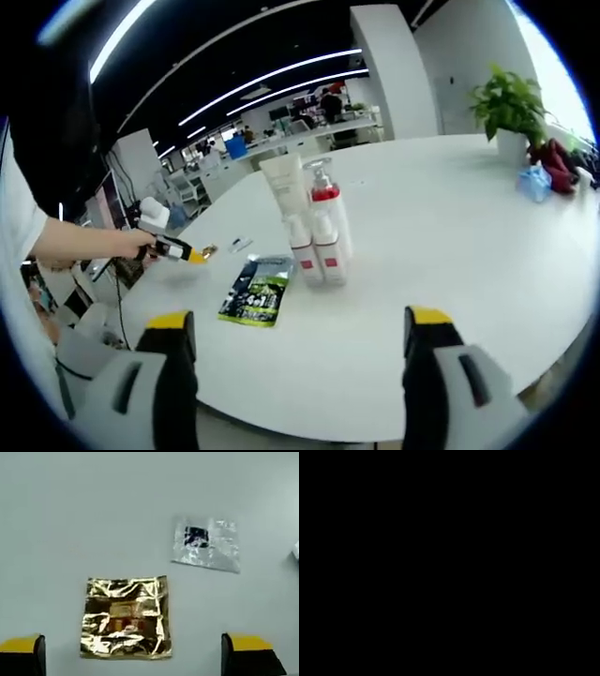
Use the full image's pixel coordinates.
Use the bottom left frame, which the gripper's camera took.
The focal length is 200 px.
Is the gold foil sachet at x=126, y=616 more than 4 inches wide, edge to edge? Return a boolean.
False
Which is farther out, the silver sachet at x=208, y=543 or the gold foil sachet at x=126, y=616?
silver sachet
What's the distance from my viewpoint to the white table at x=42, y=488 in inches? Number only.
9.5
